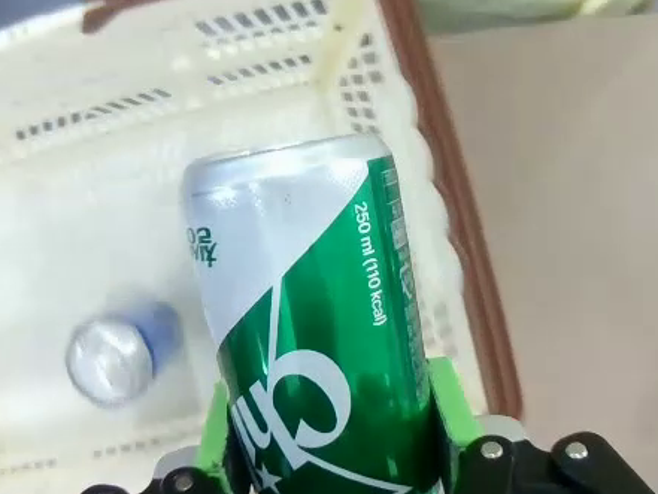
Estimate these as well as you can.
Q: depth of the point at 193,87
Give it in millimetres.
A: 365 mm
Q: Tell me the distance between the camera and the point at 49,366. Give it in millimetres.
A: 379 mm
Q: the depth at the point at 18,144 in millimetres?
A: 361 mm
